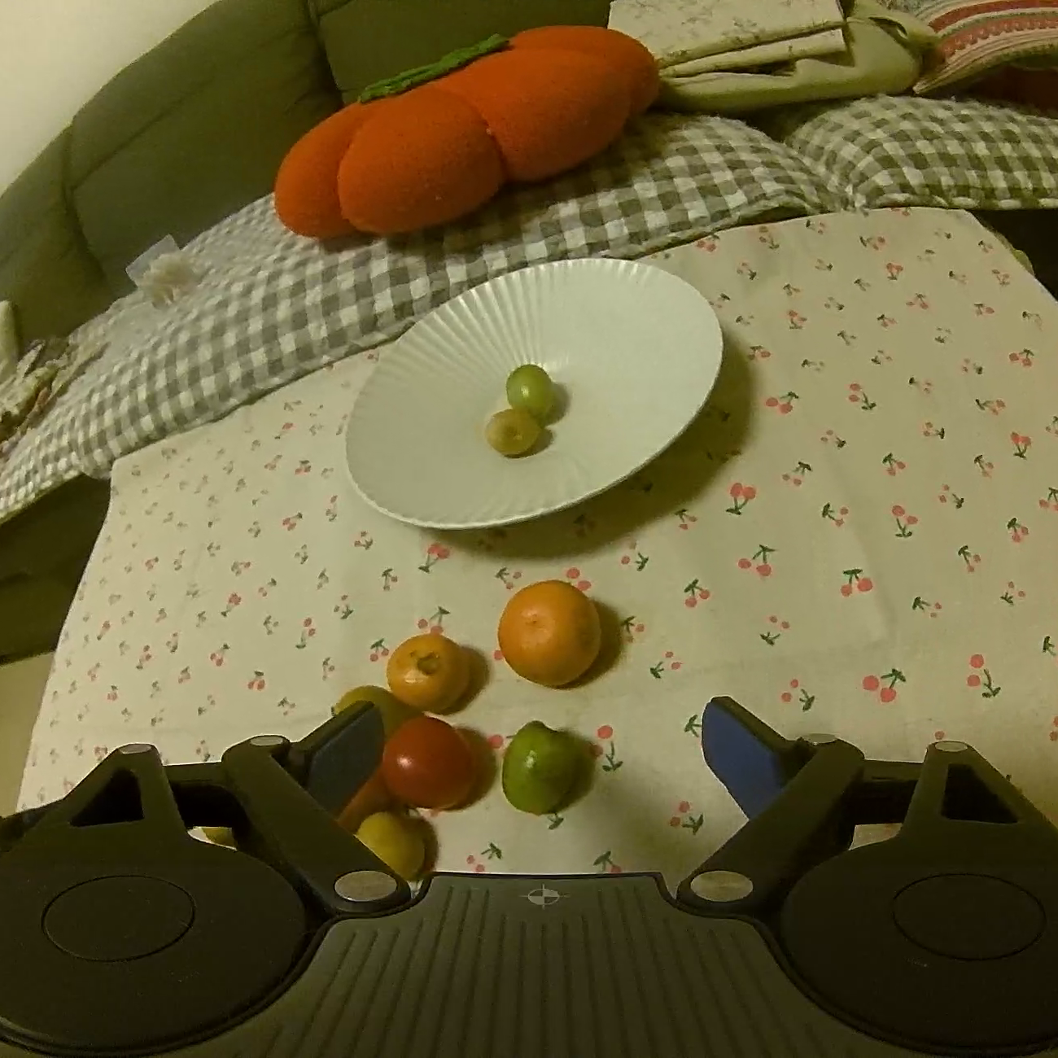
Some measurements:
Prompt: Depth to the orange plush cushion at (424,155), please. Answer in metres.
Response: 0.362

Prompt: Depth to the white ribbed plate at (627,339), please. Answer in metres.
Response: 0.338

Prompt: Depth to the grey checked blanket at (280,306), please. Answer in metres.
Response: 0.460

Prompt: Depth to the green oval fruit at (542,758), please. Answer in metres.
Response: 0.216

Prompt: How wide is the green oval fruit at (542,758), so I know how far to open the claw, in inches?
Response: 1.1

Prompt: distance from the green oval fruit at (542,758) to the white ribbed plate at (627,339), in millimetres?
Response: 242

